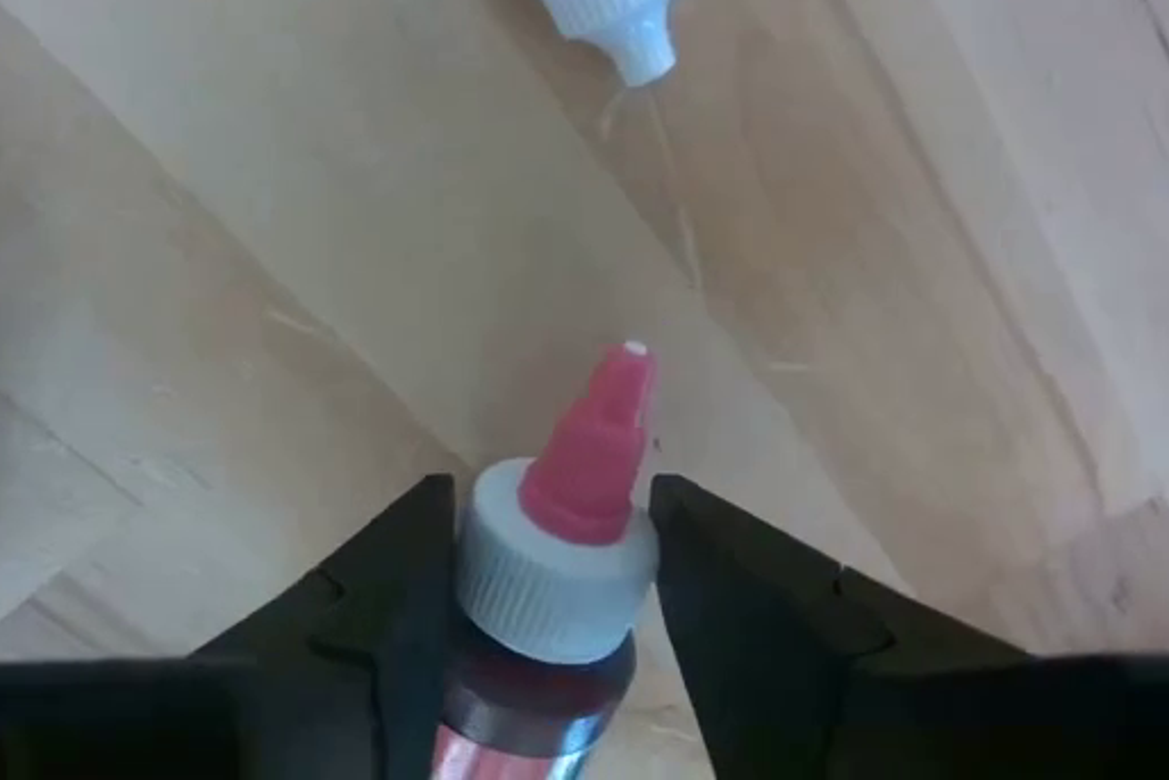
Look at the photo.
Input: I'd like the distance from the camera to the pink-tipped bottle.
Output: 93 mm.
Input: Quick check: width of the pink nozzle?
Output: 11 mm.
Input: In the real world, how long is the pink nozzle?
Output: 24 mm.
